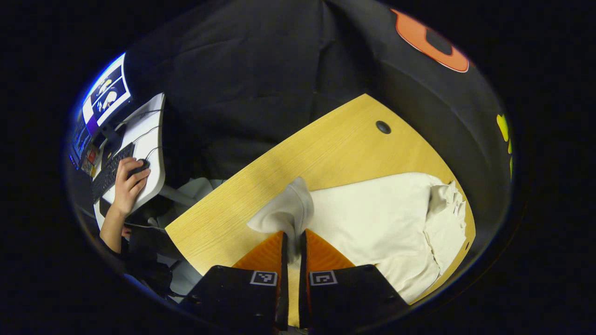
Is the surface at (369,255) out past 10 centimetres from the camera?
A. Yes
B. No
A
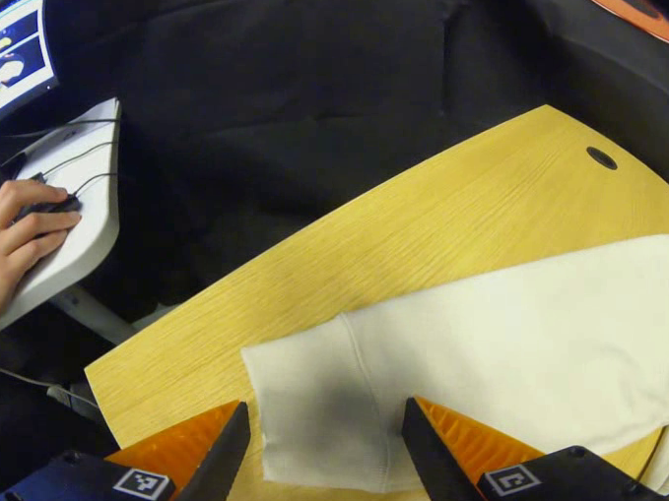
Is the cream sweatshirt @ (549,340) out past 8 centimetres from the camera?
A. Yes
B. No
A
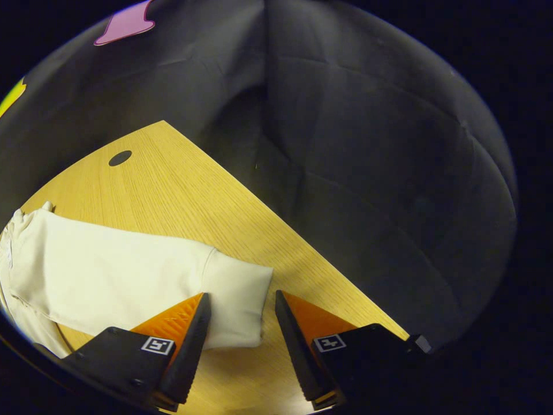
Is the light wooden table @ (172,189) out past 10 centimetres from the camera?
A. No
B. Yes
B
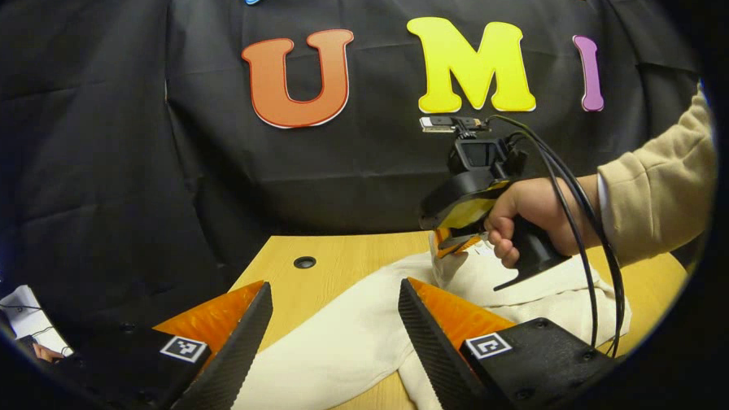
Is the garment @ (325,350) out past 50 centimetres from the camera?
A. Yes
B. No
B
